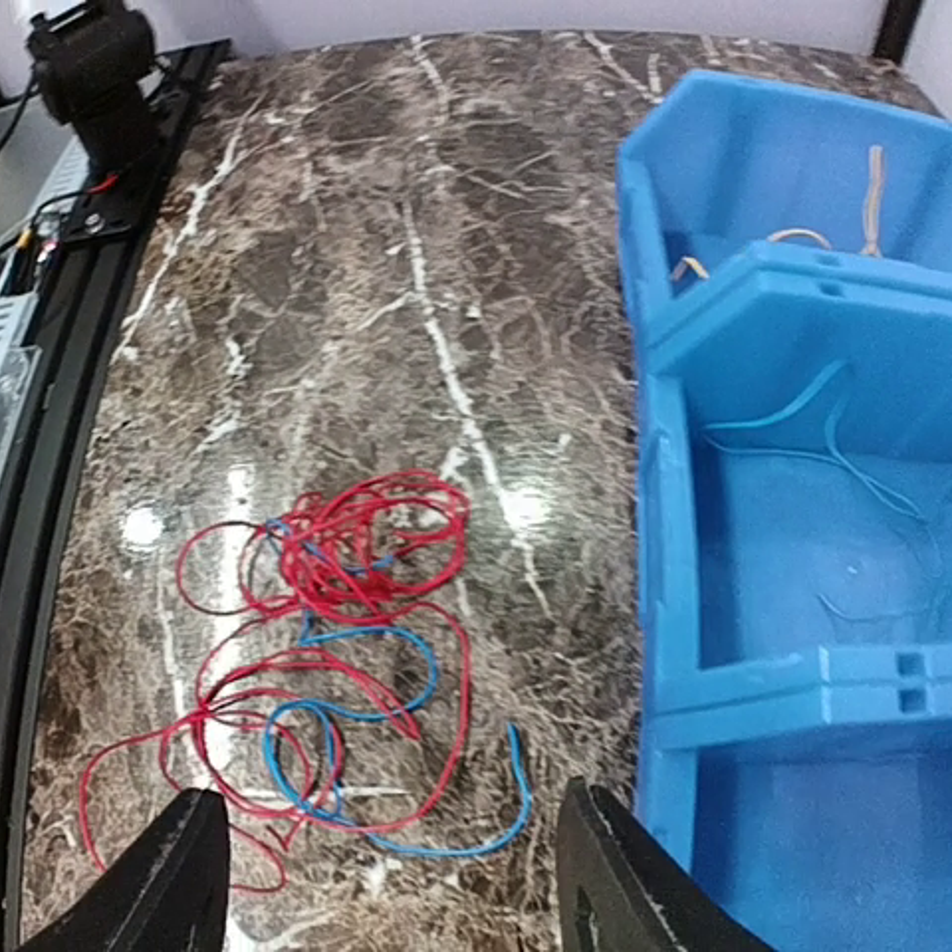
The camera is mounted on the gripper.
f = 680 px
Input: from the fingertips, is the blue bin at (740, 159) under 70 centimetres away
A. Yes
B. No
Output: A
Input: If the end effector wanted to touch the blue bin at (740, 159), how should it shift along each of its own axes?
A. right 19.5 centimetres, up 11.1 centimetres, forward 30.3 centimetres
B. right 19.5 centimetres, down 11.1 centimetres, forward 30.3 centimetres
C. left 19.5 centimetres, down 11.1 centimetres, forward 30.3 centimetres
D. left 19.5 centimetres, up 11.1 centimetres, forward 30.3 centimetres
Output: A
